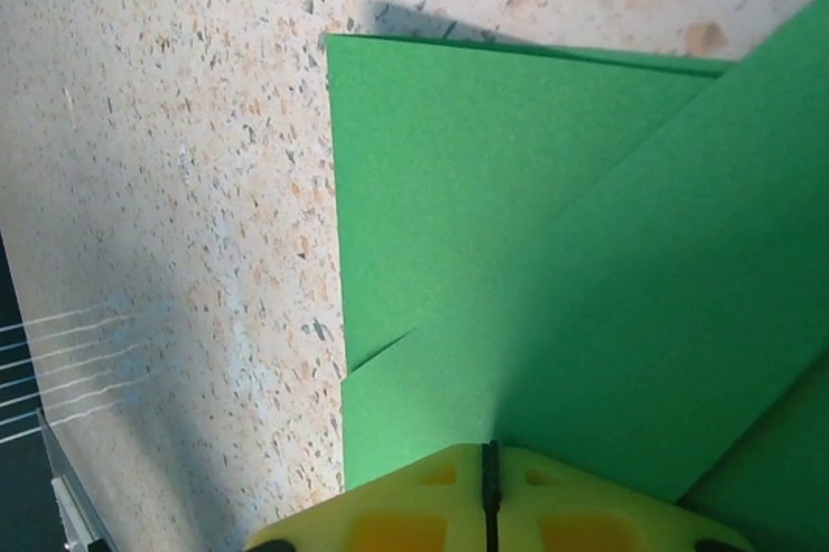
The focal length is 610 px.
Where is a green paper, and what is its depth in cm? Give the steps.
Position in the image: (629, 344)
Opposite edges: (598, 183), (774, 400)
Span in pixels = √((774 − 598)² + (400 − 183)²) = 279 px
True span ≈ 3.0 cm
Depth = focal length × true span ÷ span in pixels = 610 × 3.0 ÷ 279 = 6.6 cm
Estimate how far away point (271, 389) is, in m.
0.15
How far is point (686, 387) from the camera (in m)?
0.07
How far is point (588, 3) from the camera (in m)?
0.07
